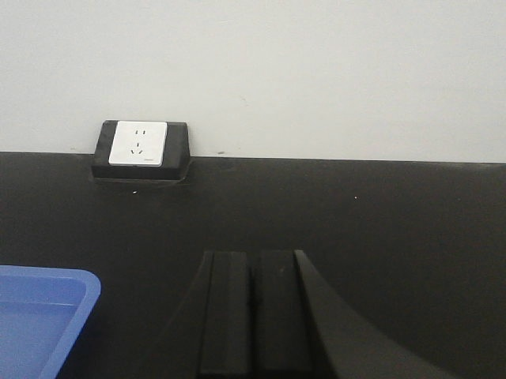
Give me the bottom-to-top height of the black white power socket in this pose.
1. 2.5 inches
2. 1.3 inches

1.

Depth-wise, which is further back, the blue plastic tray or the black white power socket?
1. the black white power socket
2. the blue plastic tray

1.

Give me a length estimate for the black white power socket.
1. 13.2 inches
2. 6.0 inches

2.

